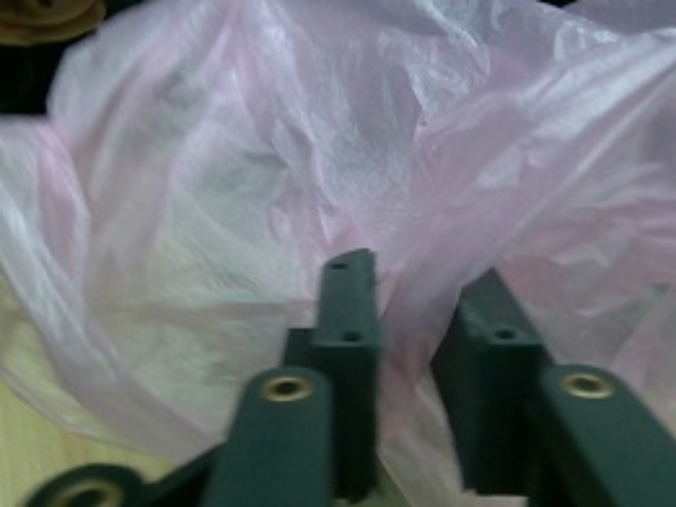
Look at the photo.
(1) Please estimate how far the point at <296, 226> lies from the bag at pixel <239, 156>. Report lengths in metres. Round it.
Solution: 0.03 m
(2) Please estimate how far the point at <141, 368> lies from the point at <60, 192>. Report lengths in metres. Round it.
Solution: 0.05 m
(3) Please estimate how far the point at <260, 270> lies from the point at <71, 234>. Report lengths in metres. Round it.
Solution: 0.05 m
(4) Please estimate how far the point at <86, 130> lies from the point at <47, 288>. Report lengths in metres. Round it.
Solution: 0.05 m
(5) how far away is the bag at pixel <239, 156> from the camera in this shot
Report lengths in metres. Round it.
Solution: 0.15 m
